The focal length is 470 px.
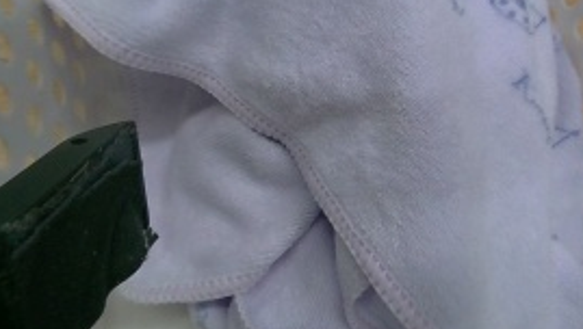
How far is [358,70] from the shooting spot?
13.2 centimetres

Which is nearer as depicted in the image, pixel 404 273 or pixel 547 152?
pixel 404 273

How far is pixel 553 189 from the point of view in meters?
0.192

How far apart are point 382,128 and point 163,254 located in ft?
0.294

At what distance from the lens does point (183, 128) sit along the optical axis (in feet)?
0.578

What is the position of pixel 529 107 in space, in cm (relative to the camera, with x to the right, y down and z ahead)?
(7.8, -1.9, 14.6)

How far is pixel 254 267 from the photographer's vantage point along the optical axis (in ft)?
0.492

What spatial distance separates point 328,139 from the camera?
13.6 centimetres

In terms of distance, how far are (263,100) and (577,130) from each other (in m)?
0.134

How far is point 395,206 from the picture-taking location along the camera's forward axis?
0.411 ft

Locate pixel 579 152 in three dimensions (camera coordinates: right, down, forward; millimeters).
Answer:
(121, -5, 187)

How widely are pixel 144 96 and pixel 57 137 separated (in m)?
0.047

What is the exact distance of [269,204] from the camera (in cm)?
15.4

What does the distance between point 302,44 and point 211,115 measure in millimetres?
45

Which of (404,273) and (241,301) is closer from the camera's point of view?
(404,273)

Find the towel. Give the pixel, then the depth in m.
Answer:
[347, 120], 0.133 m

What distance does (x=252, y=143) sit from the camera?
0.155m
